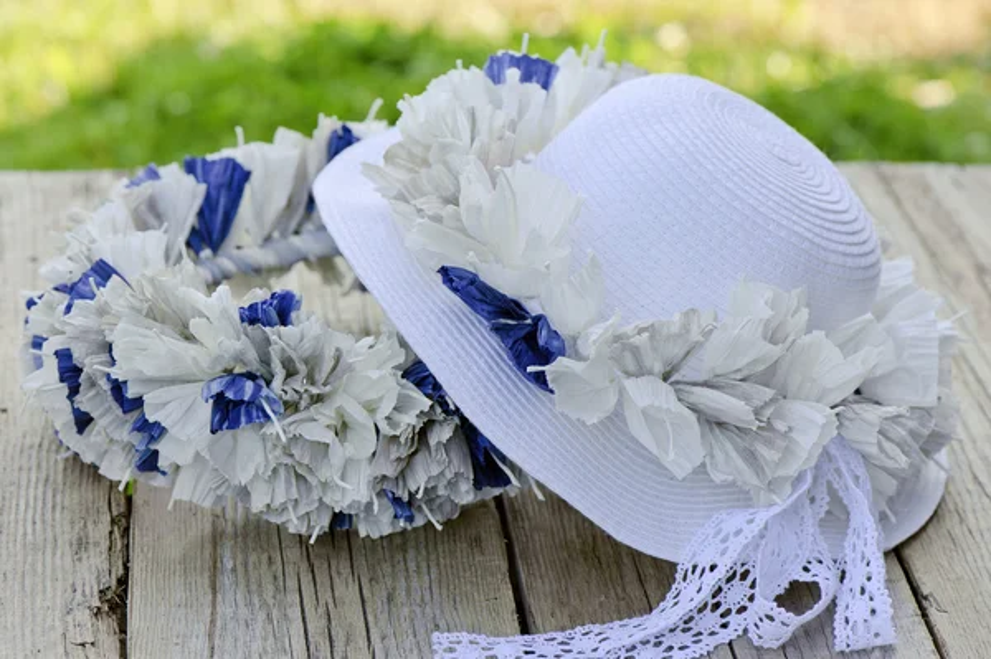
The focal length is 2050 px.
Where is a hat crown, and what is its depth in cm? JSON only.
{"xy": [709, 203], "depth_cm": 100.5}
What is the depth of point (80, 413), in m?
1.048
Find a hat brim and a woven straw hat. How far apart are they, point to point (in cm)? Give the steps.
Hat brim: at (532, 412), depth ≈ 98.8 cm
Woven straw hat: at (661, 263), depth ≈ 99.8 cm
Difference across the image ≈ 9.5 cm
Depth difference = 99.8 - 98.8 = 1.0 cm
Distance = √(difference across the image² + depth difference²) = √(9.5² + 1.0²) = 9.6 cm
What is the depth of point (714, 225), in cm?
100.2
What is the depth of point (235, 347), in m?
0.978
